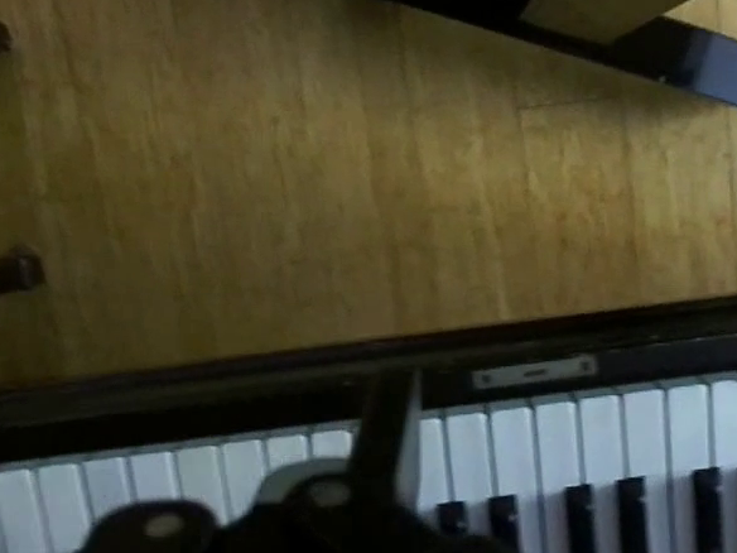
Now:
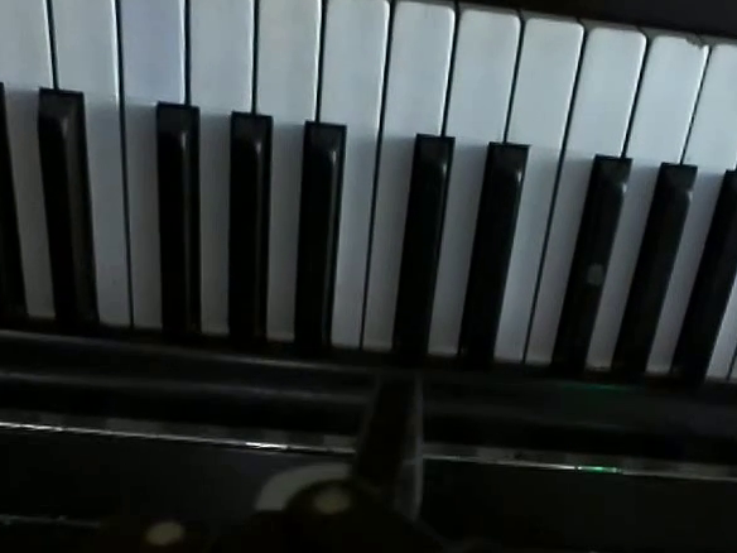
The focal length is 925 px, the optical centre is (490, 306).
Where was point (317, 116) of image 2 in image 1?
[495, 493]
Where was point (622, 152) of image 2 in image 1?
[711, 463]
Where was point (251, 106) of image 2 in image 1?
[450, 497]
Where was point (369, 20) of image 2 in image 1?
[518, 422]
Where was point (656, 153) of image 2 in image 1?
[736, 458]
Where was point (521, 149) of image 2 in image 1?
[639, 480]
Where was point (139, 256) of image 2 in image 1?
out of view
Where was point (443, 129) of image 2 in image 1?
[582, 480]
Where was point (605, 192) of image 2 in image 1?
[707, 495]
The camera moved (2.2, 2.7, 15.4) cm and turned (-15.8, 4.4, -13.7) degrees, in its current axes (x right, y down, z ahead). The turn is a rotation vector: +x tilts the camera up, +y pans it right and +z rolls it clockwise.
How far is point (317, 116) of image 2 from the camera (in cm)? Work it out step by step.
In image 1: (495, 493)
Lens distortion: small
Corrected for the turn = (495, 493) rotated by (15.8, -4.4, 13.7) degrees = (411, 225)
Shift in y = 225 - 116 = 109 px
Pixels from centre = 225 - 306 = -81 px
Depth = (focal length · move down - pixels from centre · move ahead) / shift = (925 · 2.7 - (-81) · 15.4) / 109 = (2497.5 - (-1247.4)) / 109 = 3744.9 / 109 = 34.4 cm
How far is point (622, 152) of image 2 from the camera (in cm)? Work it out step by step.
In image 1: (711, 463)
Lens distortion: small
Corrected for the turn = (711, 463) rotated by (15.8, -4.4, 13.7) degrees = (623, 246)
Shift in y = 246 - 152 = 94 px
Pixels from centre = 246 - 306 = -60 px
Depth = (focal length · move down - pixels from centre · move ahead) / shift = (925 · 2.7 - (-60) · 15.4) / 94 = (2497.5 - (-924)) / 94 = 3421.5 / 94 = 36.4 cm
